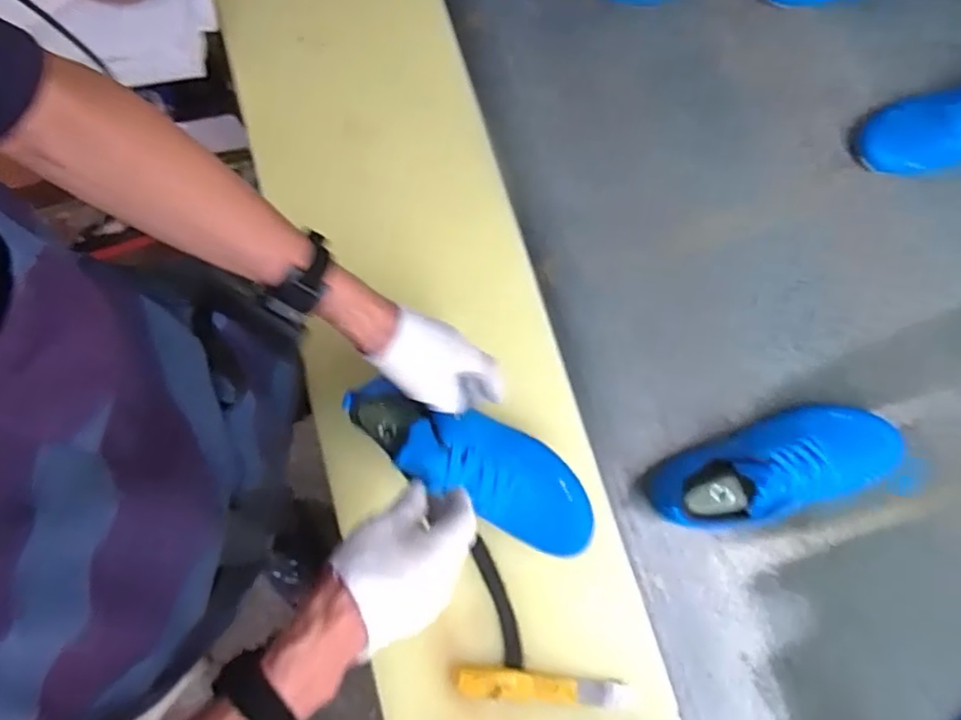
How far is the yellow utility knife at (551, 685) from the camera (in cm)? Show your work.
Edges: (451, 680), (629, 695)
True span across the line of sight: about 16.6 cm
Span in the image = sqrt((629 - 451)^2 + (695 - 680)^2) = 179 px
Focal length: about 650 px
Depth = focal length * true span / span in the image = 650 * 16.6 / 179 = 60.3 cm
